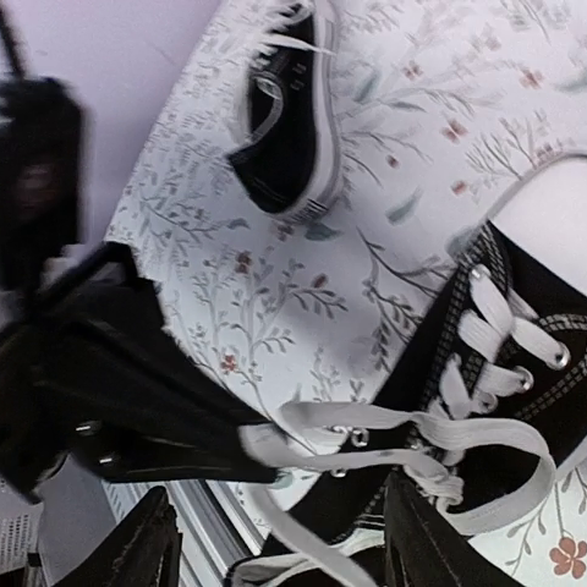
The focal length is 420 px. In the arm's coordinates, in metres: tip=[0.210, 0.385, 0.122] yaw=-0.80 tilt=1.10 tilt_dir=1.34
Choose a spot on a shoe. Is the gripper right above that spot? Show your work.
Shoe: at (285, 164)
Spot straight below the gripper: (456, 472)
Error right in the picture ~ -0.055 m
Error up in the picture ~ 0.175 m
Picture right, in the arm's axes = (cos(yaw), sin(yaw)) = (cos(-0.80), sin(-0.80)) = (0.697, -0.717)
Picture up, in the arm's axes = (-sin(yaw), cos(yaw)) = (0.717, 0.697)
Move = error right * picture right + error up * picture up = -0.055 * (0.697, -0.717) + 0.175 * (0.717, 0.697) = (0.087, 0.161) m
Target = tip + move = (0.210, 0.385) + (0.087, 0.161) = (0.297, 0.546) m
Length of the move = sqrt(0.087**2 + 0.161**2) = 0.183 m
Lined up (within 0.02 m)? 0.183 >= 0.02, so no
